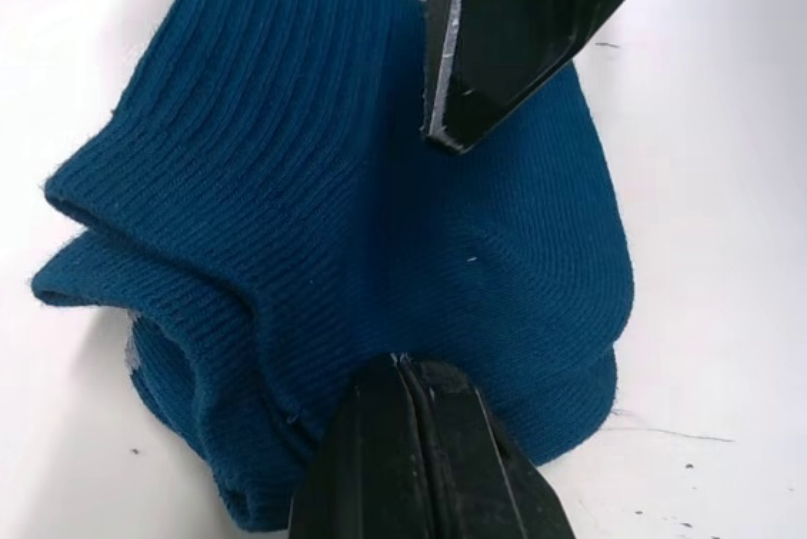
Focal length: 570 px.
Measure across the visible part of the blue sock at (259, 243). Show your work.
True size ≈ 10.3 cm
Edges: (43, 298), (603, 158)
Size in the image = √((603 − 43)² + (298 − 158)²) = 577 px
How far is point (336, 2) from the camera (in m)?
0.098
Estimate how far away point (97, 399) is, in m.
0.110
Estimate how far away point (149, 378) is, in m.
0.094
